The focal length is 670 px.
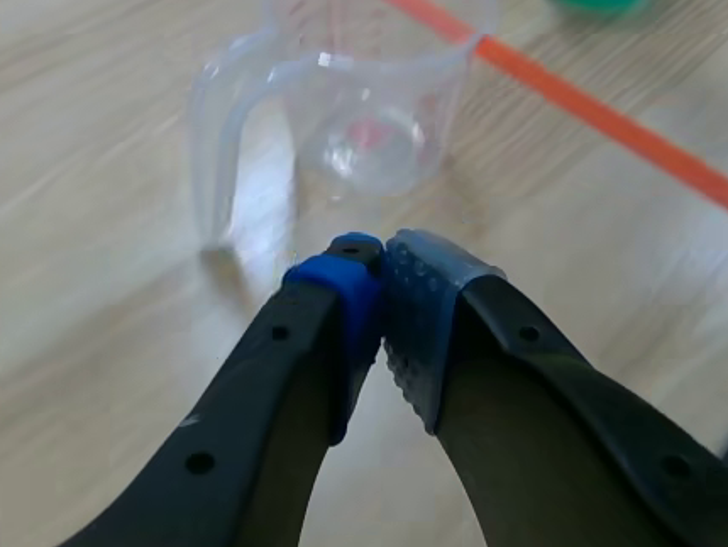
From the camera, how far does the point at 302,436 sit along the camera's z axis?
9.1 cm

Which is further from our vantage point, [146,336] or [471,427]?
[146,336]

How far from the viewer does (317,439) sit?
104 mm

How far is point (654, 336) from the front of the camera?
0.277 m

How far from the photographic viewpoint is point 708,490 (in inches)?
2.60

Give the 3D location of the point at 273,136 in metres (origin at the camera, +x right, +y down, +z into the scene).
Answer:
(-0.046, -0.069, 0.331)

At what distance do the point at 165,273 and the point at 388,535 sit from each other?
0.138 metres

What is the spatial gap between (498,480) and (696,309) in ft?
0.735

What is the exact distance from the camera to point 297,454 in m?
0.088

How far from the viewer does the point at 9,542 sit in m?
0.217

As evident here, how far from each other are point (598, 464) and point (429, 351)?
0.149ft

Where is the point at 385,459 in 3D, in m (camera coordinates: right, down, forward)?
(0.007, 0.066, 0.241)

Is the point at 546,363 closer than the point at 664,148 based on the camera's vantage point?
Yes

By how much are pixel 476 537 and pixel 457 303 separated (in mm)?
150

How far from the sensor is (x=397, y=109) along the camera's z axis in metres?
0.266

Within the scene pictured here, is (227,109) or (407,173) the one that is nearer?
(227,109)

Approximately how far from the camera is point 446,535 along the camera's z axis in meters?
0.227

